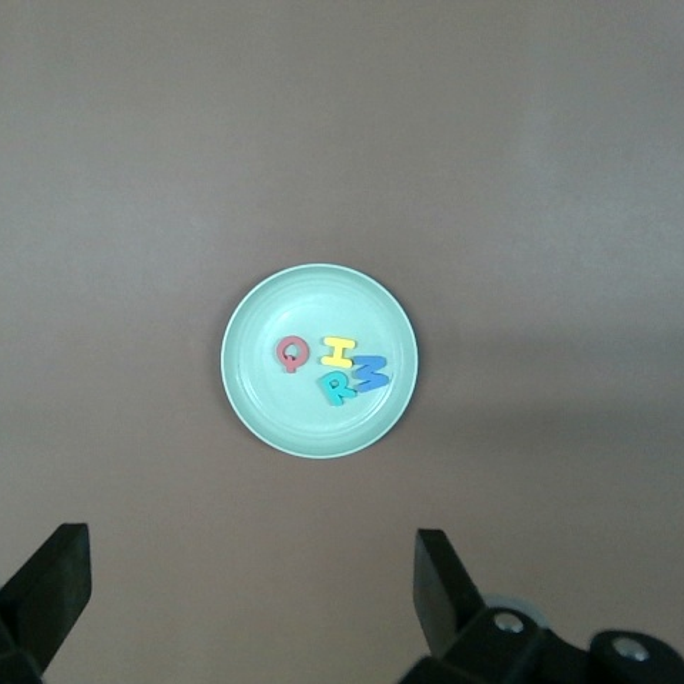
The real width of the pale green plate near [257, 406] is roughly 0.200 m.
The distance between the lens and the pale green plate near [257, 406] is 0.585 m.
